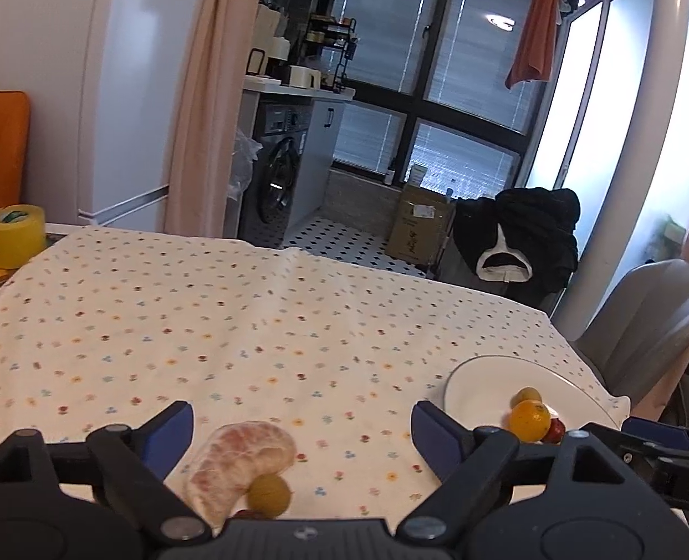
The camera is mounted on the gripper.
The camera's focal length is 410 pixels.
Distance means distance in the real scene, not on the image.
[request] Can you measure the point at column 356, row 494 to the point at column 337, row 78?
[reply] about 2.724 metres
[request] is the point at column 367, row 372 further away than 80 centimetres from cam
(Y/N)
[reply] N
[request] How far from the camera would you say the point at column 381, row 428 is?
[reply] about 0.309 metres
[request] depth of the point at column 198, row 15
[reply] about 0.928 metres
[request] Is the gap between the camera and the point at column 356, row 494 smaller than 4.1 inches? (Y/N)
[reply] N
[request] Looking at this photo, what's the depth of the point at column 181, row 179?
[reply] about 1.144 metres
